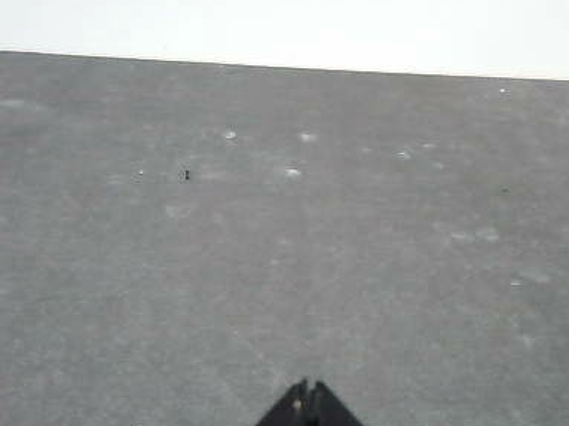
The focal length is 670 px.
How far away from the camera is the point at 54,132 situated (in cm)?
54.2

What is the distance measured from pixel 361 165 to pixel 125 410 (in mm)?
296

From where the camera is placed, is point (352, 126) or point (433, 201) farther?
point (352, 126)

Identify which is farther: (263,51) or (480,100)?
(263,51)

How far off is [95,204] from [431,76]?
431 millimetres

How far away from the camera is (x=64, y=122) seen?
56.2 centimetres

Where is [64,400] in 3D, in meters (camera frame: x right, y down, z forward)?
(-0.094, 0.081, 0.289)

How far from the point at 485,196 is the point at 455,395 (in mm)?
218

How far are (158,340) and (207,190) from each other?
0.17 m

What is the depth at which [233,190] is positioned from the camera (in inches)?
18.64

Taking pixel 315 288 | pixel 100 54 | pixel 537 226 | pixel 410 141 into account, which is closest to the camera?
pixel 315 288

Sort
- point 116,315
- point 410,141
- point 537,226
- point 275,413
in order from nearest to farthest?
point 275,413
point 116,315
point 537,226
point 410,141

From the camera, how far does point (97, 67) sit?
693 millimetres

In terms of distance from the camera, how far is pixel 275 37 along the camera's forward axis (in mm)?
725

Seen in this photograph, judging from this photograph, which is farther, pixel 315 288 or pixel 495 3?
pixel 495 3

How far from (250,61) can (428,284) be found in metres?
0.43

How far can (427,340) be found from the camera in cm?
33.6

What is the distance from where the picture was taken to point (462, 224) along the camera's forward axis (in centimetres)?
44.6

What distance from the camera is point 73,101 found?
0.60 meters

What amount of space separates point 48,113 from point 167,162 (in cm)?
13.6

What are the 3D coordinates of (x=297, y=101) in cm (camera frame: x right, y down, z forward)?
(1.3, -10.4, 64.0)

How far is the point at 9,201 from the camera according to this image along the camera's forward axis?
44.0 cm

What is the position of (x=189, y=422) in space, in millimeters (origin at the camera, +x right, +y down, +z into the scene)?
(-40, 88, 279)
